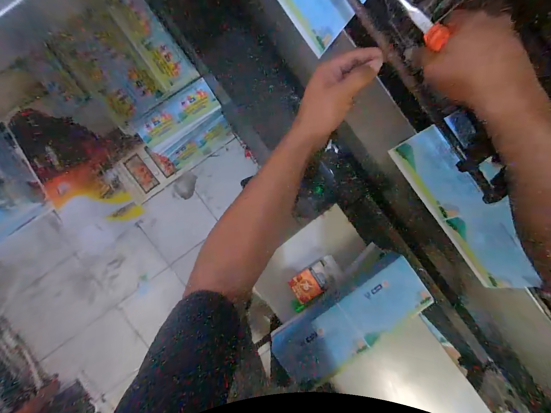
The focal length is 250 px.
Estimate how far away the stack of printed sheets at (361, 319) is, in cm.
47.1
